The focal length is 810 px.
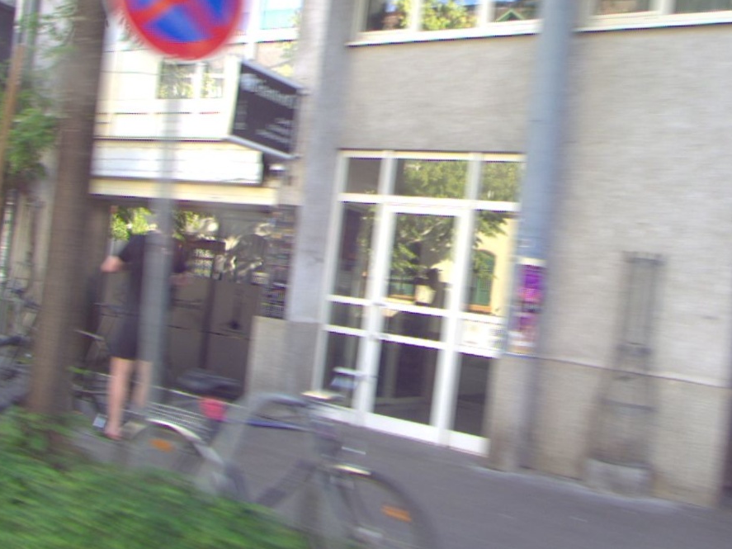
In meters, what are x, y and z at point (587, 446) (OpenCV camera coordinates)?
(2.03, 1.51, 7.27)

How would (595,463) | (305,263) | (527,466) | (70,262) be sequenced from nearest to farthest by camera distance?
1. (70,262)
2. (595,463)
3. (527,466)
4. (305,263)

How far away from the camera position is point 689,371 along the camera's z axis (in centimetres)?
690

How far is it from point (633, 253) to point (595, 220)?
0.46m

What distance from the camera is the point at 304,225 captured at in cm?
890

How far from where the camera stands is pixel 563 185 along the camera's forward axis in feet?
25.2

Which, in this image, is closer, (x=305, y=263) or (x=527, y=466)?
(x=527, y=466)

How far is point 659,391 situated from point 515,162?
2558 mm

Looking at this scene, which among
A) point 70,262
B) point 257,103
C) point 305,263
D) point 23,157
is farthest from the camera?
point 23,157

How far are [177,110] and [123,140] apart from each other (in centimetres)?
89

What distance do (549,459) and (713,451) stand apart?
1482mm

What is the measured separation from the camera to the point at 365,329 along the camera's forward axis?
10264 millimetres

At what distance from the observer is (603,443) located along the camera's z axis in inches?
283

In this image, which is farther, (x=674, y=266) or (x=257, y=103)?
(x=257, y=103)

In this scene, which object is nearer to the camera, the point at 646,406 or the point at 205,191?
the point at 646,406

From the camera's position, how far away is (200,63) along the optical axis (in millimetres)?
3653

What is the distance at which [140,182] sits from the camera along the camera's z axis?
34.5 feet

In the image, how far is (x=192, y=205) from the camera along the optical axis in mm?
9910

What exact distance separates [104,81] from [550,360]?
15.3ft

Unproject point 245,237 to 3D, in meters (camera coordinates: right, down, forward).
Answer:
(-2.12, -0.62, 14.75)

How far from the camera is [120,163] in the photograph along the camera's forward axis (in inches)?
422

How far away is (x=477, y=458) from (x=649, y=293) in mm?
2243

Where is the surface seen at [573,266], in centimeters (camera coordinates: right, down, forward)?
(195, -7, 756)
